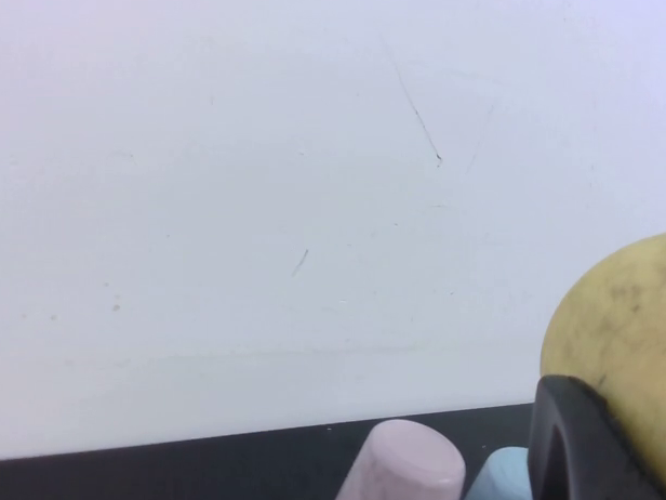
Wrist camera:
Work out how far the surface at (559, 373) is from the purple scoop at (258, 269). I don't see the purple scoop anywhere in the frame.
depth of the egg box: The camera can't see the egg box from here.
Could you tell me how far apart the surface at (452, 242) and the pink cup at (398, 468) really are? ~31.9cm
Depth to the surface at (582, 261), please. ~77.6cm
